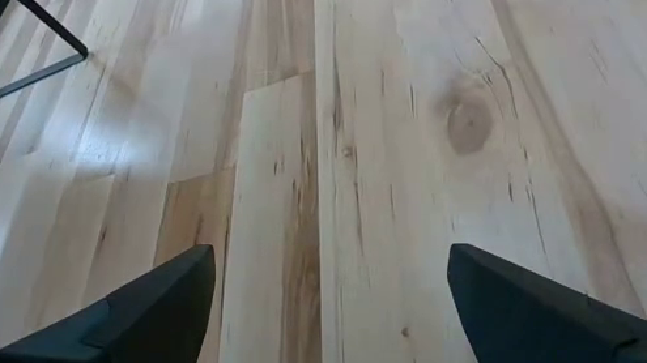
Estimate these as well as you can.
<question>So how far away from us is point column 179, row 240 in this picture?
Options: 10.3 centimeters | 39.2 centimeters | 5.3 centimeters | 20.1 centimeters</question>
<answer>20.1 centimeters</answer>
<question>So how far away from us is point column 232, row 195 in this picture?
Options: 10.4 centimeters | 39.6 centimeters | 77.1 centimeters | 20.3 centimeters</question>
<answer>20.3 centimeters</answer>
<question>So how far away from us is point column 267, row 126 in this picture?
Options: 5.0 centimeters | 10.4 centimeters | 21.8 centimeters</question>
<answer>21.8 centimeters</answer>
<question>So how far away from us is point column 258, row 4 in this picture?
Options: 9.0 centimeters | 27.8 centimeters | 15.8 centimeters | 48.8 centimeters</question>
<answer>27.8 centimeters</answer>
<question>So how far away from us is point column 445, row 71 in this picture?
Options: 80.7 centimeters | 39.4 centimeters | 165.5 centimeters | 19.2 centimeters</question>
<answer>19.2 centimeters</answer>
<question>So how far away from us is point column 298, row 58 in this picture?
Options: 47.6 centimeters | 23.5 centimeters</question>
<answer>23.5 centimeters</answer>
